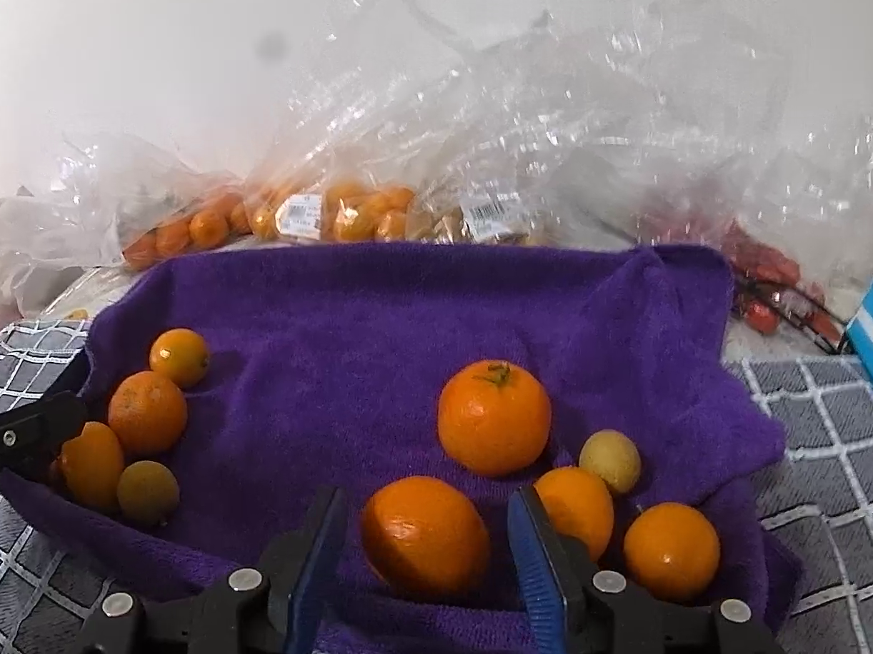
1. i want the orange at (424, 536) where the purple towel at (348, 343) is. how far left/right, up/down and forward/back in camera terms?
Left 0.042 meters, up 0.064 meters, forward 0.124 meters.
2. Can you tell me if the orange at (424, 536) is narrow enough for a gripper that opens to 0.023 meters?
No.
